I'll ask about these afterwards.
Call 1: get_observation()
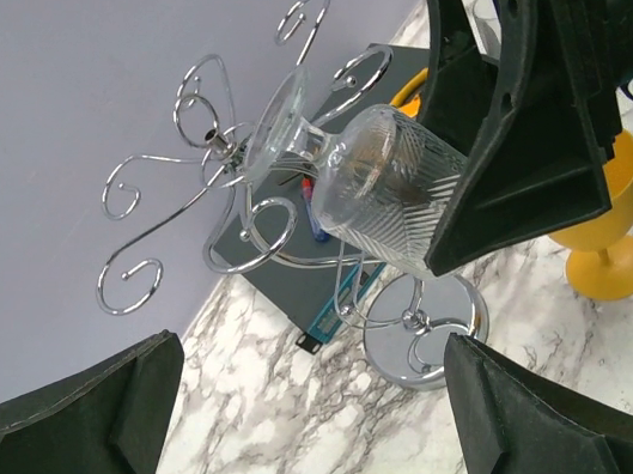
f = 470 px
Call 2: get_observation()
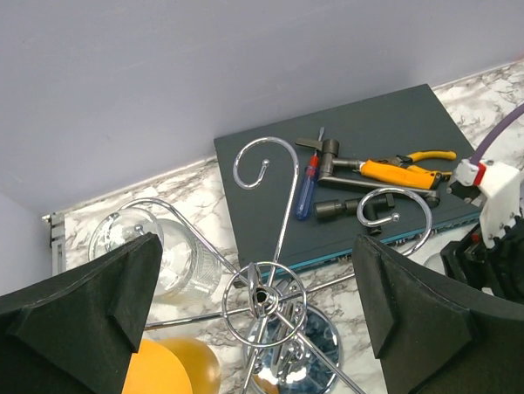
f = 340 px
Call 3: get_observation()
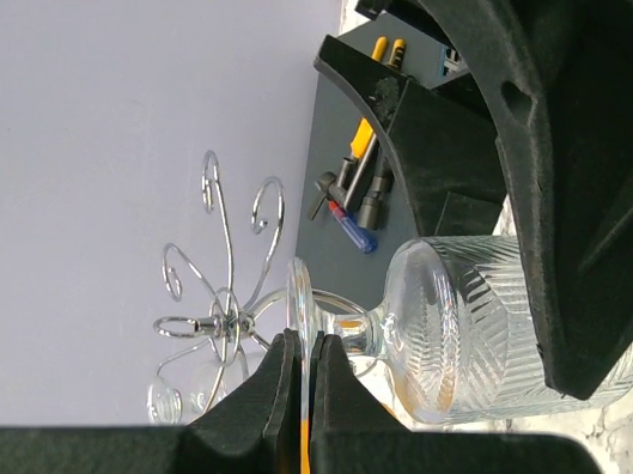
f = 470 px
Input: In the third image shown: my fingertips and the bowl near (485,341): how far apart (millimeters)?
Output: 62
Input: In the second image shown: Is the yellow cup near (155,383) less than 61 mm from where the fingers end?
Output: no
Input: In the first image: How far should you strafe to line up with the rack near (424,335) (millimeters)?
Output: 109 to the right
